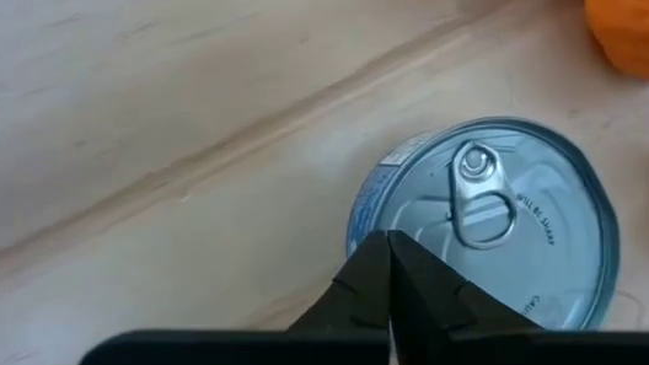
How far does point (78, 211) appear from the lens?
5.03 inches

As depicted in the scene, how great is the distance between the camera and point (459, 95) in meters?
0.14

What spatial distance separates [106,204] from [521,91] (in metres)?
0.15

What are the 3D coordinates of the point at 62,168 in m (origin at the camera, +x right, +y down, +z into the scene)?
(-0.080, -0.004, 0.126)

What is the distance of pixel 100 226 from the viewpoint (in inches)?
5.08

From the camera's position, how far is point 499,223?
4.52 inches

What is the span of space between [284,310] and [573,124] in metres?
0.13

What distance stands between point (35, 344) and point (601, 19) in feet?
0.71

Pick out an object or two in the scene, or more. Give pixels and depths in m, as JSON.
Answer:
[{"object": "tuna can", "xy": [486, 223], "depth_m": 0.114}]

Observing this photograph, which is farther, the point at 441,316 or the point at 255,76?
the point at 255,76

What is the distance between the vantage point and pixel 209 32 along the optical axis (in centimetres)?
13.0

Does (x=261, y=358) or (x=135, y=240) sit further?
(x=135, y=240)

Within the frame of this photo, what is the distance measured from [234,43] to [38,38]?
56mm

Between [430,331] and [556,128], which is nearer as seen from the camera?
[430,331]

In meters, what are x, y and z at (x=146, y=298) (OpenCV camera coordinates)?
(-0.057, 0.037, 0.132)

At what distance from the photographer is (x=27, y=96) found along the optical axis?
124mm

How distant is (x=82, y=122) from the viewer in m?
0.13

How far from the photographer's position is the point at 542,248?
11.7cm
